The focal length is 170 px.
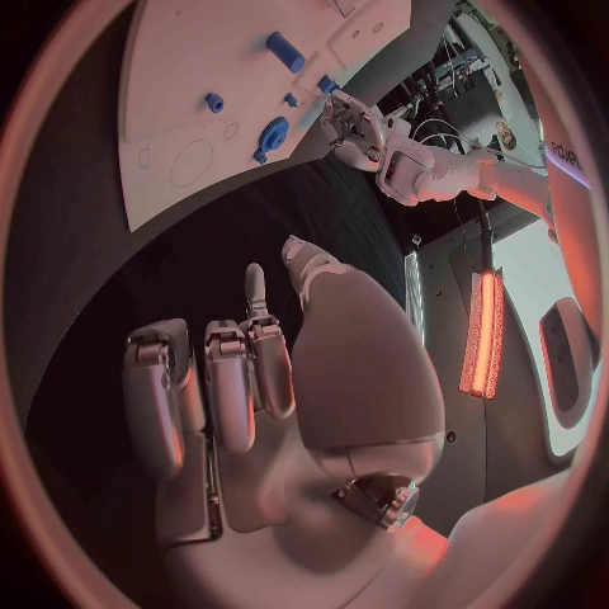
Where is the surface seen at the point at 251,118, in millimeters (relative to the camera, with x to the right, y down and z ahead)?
(-67, -208, 180)

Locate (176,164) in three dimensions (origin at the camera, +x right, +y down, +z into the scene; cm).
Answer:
(-14.2, -13.0, 14.3)

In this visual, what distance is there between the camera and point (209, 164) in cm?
19.3

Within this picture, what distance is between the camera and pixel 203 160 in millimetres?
176

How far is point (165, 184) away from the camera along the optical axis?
0.490ft

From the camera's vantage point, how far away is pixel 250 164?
285mm

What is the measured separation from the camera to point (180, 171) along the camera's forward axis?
15.7 cm

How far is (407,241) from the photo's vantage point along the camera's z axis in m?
2.494

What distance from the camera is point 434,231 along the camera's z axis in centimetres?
227.1

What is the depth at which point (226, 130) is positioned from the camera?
0.539 feet

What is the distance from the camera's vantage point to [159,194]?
0.497 feet

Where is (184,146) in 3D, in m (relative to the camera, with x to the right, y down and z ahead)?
(-0.126, -0.139, 0.133)
